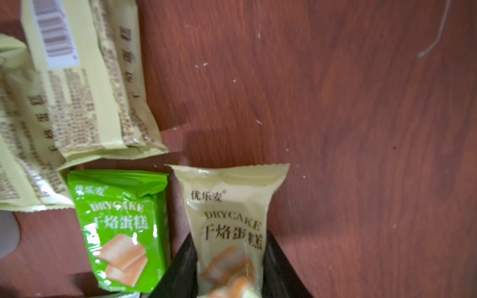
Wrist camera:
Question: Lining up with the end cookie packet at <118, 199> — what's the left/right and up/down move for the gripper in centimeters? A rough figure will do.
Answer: left: 6, then up: 3

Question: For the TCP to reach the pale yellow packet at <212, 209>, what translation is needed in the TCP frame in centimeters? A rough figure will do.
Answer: left: 1, then up: 3, then back: 1

